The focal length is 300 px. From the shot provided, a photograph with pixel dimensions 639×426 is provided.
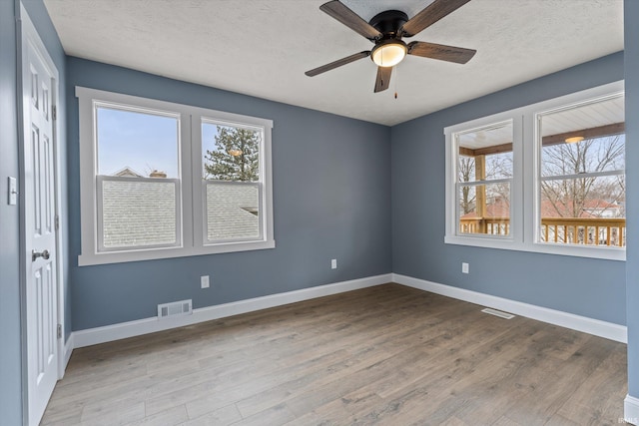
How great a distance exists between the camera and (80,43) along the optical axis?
2426 millimetres

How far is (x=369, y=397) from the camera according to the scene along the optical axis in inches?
75.9

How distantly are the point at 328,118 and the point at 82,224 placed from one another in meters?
3.13

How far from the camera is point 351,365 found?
232 cm

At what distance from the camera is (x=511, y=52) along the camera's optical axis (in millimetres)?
2609

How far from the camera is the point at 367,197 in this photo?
4.68m

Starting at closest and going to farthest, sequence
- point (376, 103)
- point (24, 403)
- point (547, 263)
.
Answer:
point (24, 403) → point (547, 263) → point (376, 103)

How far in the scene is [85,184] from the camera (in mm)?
2666

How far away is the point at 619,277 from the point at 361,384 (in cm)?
256

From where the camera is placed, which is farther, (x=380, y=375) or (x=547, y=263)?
(x=547, y=263)

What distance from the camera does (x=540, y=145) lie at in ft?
10.6

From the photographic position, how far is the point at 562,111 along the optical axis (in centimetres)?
307

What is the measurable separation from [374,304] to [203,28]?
3.38 m

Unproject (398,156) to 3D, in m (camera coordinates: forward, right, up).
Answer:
(4.80, 1.28, 0.92)

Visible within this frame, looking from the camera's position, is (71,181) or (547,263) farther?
(547,263)

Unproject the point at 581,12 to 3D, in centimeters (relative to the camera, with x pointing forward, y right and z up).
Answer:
(209, 185, 141)

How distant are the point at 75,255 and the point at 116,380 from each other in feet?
3.91

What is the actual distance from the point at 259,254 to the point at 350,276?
1.54m

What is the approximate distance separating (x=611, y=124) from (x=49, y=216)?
4.79m

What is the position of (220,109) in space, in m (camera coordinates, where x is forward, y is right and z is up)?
(3.37, -1.13, 1.18)

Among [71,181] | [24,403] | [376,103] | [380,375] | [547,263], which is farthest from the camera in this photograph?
[376,103]

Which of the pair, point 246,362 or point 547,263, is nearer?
point 246,362

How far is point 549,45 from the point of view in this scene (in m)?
2.50
